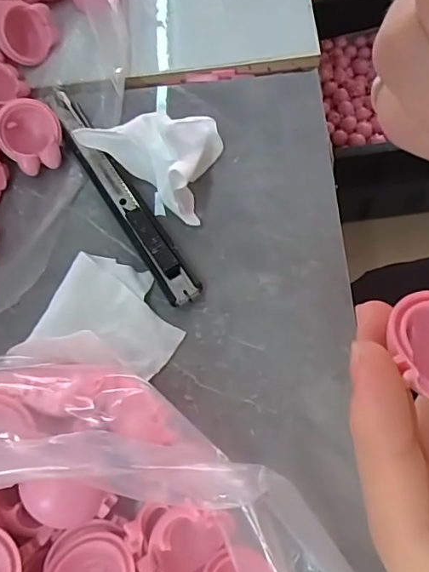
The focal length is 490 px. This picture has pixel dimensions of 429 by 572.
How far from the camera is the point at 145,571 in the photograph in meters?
0.15

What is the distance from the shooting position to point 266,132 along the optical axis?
239 mm

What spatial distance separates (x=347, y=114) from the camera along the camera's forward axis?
0.97m

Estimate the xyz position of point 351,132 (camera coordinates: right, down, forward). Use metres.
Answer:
(0.267, -0.299, 0.954)

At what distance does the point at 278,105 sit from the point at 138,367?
145 millimetres

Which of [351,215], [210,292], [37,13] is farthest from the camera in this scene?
[351,215]

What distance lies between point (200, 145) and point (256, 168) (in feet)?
0.10

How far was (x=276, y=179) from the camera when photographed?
0.23 meters

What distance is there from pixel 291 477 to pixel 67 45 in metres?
0.24

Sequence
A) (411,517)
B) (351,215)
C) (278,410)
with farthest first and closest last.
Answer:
1. (351,215)
2. (278,410)
3. (411,517)

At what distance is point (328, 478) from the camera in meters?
0.18

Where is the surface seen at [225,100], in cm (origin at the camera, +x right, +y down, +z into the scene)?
(0.5, -9.4, 24.9)

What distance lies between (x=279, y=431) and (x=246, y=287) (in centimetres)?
6.1

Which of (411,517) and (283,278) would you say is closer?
(411,517)

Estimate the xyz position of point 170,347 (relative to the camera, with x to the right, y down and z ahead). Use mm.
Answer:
(-18, 25, 202)

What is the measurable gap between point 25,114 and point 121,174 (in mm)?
56

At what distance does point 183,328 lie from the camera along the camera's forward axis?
204mm

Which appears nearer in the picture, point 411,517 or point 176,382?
point 411,517

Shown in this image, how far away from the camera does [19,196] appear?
23.8 cm

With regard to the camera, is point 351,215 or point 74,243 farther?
point 351,215

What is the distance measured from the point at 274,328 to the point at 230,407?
1.45 inches

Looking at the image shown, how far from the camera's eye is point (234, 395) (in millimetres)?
194

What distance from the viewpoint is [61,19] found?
10.84 inches
